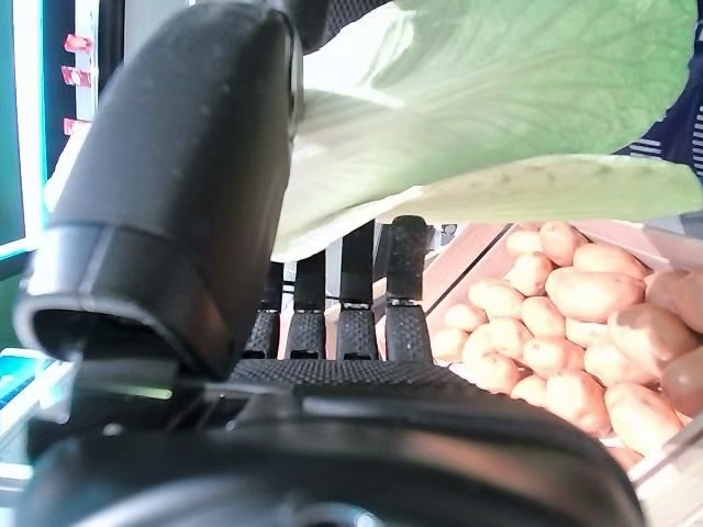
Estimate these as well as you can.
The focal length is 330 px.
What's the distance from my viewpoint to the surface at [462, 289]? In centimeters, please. 57.5 centimeters
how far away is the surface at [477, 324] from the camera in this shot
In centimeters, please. 51.1 centimeters
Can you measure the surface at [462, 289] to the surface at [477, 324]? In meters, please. 0.081 meters
